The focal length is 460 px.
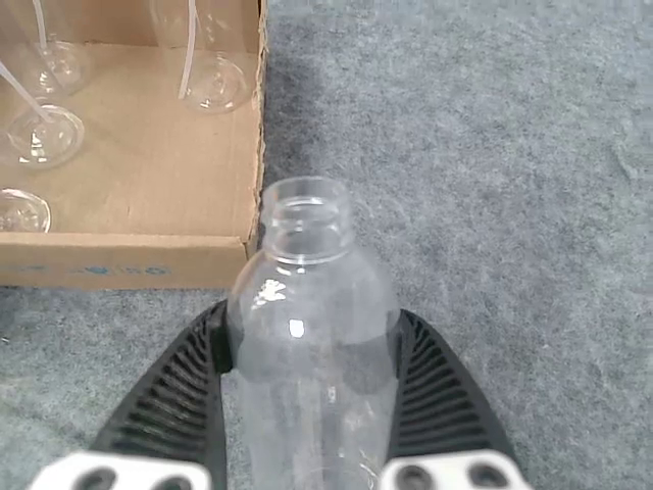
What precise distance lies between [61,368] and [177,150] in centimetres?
12.1

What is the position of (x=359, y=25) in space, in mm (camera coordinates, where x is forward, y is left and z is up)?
(302, -15, 145)

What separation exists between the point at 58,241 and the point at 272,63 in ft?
0.562

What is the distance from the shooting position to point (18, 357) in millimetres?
203

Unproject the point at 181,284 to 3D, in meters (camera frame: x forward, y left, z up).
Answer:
(0.213, 0.072, -0.017)

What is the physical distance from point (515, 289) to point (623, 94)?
0.538 feet

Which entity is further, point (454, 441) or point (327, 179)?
point (327, 179)

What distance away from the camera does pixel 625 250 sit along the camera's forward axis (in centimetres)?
24.9

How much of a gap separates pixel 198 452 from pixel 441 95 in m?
0.253

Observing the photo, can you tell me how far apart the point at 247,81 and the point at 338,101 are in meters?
0.054

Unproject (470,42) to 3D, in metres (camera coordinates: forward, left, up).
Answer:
(0.303, -0.088, 0.134)

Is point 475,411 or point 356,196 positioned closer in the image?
point 475,411

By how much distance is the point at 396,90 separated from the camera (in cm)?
28.2

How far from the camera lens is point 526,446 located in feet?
0.665

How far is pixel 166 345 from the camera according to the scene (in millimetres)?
211

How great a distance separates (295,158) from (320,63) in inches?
2.85

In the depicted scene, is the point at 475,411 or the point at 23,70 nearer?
the point at 475,411

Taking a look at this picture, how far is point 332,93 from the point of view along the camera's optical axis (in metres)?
0.277

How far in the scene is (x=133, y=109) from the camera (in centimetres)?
26.1

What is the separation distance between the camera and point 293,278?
0.123 metres

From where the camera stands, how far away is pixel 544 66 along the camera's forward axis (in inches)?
11.80
